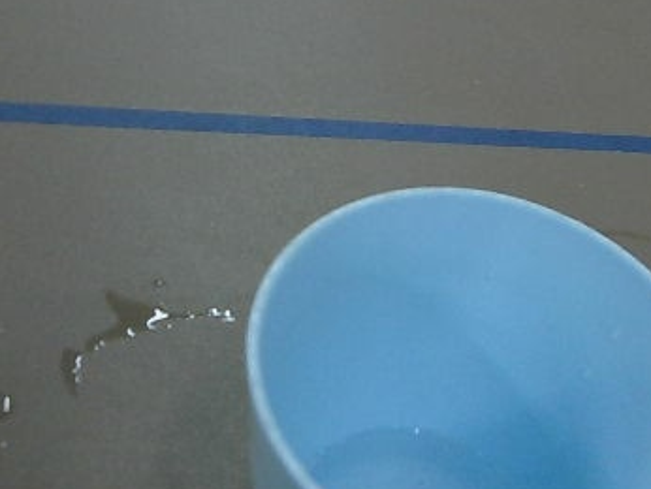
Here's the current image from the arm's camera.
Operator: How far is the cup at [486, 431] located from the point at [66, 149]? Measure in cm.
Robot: around 16.3 cm
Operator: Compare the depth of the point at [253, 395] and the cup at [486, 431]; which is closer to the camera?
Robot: the point at [253, 395]
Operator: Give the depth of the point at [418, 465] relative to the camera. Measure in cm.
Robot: around 20.4 cm
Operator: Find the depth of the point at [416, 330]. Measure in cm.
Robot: around 18.1 cm
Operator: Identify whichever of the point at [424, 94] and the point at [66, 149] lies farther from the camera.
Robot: the point at [424, 94]
